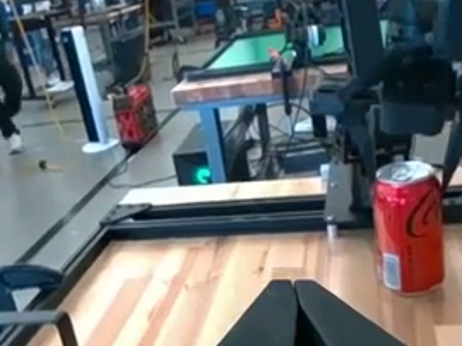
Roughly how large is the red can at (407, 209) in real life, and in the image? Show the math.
Actual span ≈ 13.1 cm
Opposite edges: (405, 161), (411, 293)
Span in pixels = sqrt((411 - 405)^2 + (293 - 161)^2) = 132 px
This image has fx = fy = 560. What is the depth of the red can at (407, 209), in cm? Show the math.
Distance = focal length * actual span / span in pixels = 560 * 13.1 / 132 = 55.6 cm
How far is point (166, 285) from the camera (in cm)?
65.3
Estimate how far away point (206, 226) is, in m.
0.76
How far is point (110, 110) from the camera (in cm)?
470.2
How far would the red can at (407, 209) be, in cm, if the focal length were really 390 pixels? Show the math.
Distance = focal length * actual span / span in pixels = 390 * 13.1 / 132 = 38.7 cm
